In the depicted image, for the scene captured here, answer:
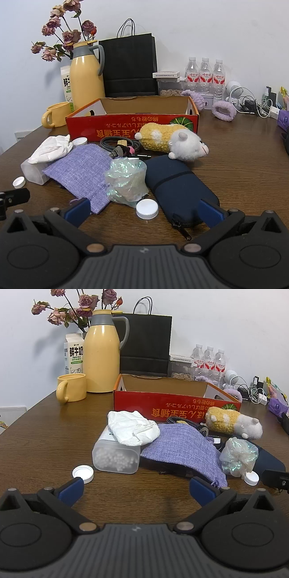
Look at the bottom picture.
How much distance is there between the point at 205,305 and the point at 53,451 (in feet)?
2.907

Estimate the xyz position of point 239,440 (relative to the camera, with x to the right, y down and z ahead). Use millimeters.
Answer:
(148, 10, 229)

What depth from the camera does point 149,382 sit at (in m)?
0.552

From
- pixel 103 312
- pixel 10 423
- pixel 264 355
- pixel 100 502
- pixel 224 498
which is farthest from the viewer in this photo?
pixel 10 423

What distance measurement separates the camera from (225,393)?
451mm

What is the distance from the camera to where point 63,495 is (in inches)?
3.84

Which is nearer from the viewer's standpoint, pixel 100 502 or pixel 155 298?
pixel 100 502

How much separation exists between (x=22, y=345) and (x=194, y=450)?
39.28 inches

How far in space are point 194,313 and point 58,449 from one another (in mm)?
820

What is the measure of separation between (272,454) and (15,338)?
48.38 inches

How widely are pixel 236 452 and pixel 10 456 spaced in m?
0.377

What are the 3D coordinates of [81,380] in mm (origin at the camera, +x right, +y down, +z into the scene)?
(-189, -163, 462)

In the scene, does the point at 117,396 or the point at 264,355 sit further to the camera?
the point at 264,355

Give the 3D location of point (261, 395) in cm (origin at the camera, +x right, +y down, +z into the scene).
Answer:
(64.7, -21.2, 73.4)

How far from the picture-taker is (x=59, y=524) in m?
0.053

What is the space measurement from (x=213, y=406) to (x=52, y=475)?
362mm

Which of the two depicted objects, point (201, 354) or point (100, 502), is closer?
point (100, 502)

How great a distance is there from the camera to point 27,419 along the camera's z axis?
354mm

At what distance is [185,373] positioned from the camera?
26.31 inches

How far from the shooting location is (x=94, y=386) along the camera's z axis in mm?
541

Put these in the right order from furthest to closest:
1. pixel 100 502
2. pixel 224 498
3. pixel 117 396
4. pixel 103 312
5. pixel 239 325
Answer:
pixel 239 325 > pixel 103 312 > pixel 117 396 > pixel 100 502 > pixel 224 498

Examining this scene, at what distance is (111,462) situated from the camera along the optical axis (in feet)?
0.715

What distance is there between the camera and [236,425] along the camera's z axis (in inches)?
12.28
